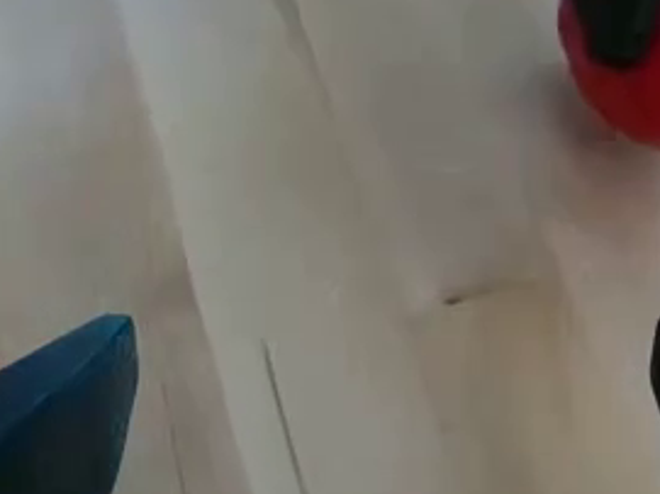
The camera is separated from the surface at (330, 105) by 208 millimetres.
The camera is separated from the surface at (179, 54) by 204 millimetres.
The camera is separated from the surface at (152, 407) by 168 millimetres.
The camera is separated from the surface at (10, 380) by 84 millimetres.
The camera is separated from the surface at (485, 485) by 176 millimetres.
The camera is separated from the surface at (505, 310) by 194 millimetres.
